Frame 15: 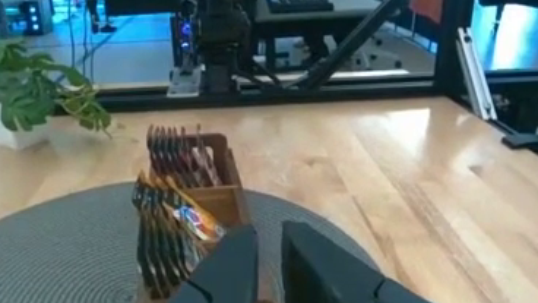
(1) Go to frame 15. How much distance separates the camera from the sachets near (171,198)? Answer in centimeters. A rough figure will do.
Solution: about 33 cm
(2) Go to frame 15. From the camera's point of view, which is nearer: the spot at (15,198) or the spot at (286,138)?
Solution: the spot at (15,198)
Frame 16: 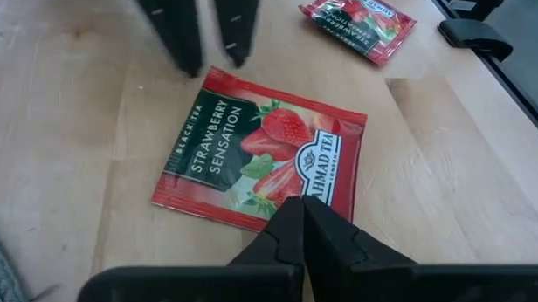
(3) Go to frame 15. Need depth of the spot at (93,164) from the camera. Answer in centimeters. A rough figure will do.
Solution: about 55 cm
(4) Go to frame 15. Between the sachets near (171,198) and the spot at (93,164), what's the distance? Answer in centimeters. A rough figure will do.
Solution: about 26 cm
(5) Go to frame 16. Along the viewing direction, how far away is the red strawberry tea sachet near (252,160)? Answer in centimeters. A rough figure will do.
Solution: about 13 cm
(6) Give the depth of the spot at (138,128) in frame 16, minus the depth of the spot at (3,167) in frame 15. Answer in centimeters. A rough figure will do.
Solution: -41 cm
